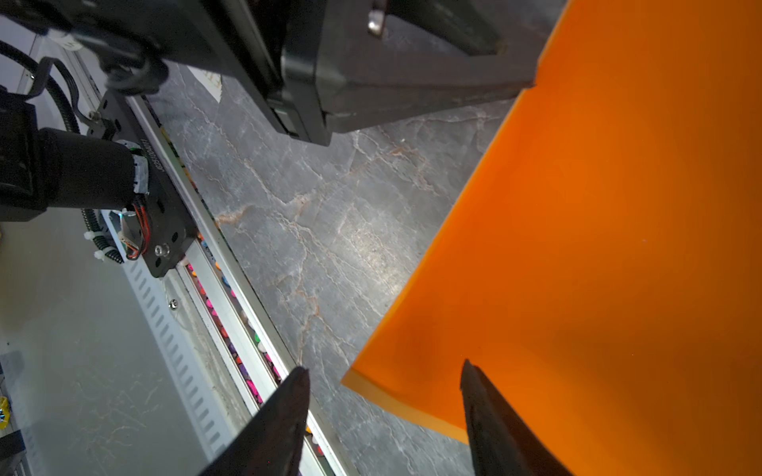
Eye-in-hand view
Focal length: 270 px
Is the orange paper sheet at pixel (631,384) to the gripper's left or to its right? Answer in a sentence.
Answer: Relative to my fingers, the orange paper sheet at pixel (631,384) is on my right.
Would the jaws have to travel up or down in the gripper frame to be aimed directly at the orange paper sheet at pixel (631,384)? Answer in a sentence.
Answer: In the tool frame, the vertical direction toward the orange paper sheet at pixel (631,384) is down.
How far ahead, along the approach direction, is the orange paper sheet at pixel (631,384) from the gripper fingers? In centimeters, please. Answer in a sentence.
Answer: The orange paper sheet at pixel (631,384) lies ahead of the gripper tips, along the gripper axis, by 1.9 cm.
